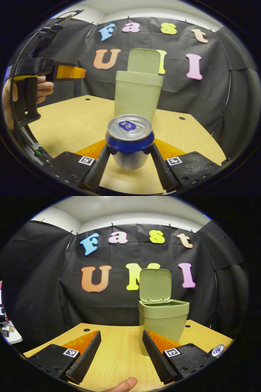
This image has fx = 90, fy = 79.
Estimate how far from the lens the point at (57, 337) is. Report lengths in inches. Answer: 12.9 inches
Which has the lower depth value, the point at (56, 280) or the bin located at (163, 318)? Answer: the bin located at (163, 318)
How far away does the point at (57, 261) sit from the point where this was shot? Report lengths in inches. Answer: 23.8 inches
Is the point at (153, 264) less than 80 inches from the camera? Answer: yes
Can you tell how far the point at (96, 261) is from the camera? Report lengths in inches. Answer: 29.4 inches
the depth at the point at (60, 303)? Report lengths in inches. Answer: 25.2 inches
